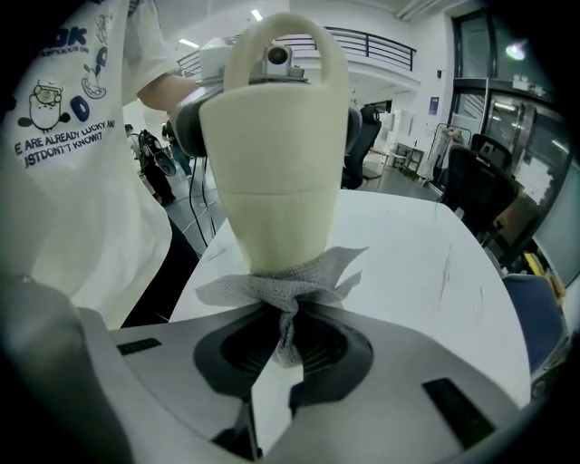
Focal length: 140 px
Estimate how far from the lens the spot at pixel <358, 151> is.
104.1cm
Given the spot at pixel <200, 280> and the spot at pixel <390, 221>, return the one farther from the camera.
the spot at pixel <390, 221>
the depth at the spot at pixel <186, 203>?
193.6cm
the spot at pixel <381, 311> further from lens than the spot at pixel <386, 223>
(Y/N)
N
